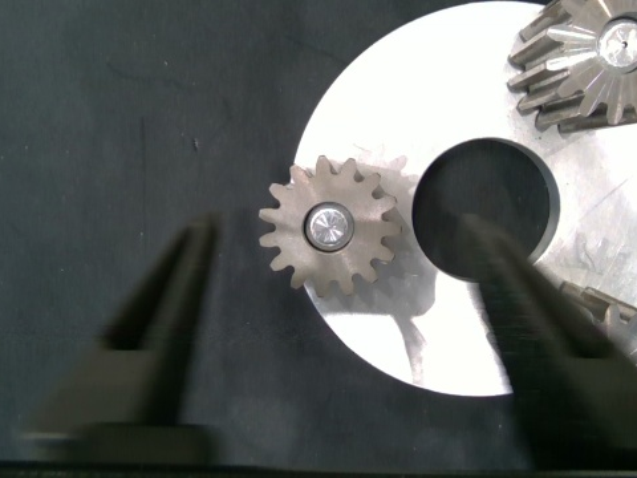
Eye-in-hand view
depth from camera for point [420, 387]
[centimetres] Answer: 16.2
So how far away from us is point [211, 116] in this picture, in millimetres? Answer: 157
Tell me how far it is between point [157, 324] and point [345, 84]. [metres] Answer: 0.104
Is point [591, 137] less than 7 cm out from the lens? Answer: no
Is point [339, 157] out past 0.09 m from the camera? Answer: yes
